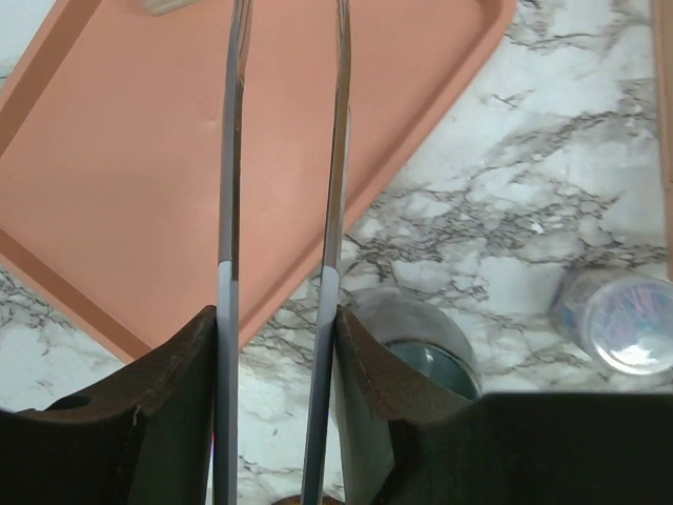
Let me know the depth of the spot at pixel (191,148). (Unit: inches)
11.9 in

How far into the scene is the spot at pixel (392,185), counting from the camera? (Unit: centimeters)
31.7 cm

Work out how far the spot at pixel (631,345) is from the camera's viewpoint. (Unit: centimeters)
28.0 cm

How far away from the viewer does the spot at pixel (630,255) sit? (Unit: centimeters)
32.0 cm

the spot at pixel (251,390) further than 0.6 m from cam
No

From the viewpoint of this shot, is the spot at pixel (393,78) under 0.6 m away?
Yes

